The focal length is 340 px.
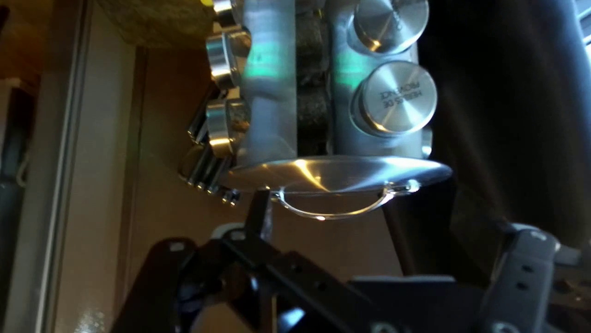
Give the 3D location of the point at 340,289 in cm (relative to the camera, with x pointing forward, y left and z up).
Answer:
(8.2, -1.0, -3.0)

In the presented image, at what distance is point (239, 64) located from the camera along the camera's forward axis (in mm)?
266

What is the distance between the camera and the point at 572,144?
0.281 m

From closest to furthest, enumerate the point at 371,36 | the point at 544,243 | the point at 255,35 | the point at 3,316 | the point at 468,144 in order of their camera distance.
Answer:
1. the point at 544,243
2. the point at 371,36
3. the point at 255,35
4. the point at 468,144
5. the point at 3,316

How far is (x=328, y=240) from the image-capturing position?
633 mm

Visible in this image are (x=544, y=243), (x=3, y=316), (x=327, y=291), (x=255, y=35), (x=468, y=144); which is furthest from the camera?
(x=3, y=316)

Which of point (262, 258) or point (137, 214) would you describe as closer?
point (262, 258)

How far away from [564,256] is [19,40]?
9.565ft

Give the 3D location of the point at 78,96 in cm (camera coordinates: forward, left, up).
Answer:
(69.0, 44.6, 14.4)

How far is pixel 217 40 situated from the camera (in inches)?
10.00

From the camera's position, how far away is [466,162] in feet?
1.246

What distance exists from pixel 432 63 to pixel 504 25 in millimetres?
85

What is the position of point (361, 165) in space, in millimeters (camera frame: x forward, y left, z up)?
(199, -37, 1)

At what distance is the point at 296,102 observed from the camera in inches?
9.60

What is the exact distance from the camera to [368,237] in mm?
630

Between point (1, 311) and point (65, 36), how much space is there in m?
0.557

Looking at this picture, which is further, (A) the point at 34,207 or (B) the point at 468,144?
(A) the point at 34,207

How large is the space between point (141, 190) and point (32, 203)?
0.715 ft

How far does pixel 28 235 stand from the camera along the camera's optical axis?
64.4 cm

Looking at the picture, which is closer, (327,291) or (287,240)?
(327,291)

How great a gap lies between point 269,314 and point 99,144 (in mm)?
694

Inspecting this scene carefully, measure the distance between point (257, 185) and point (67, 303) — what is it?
594mm

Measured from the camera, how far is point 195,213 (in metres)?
0.635
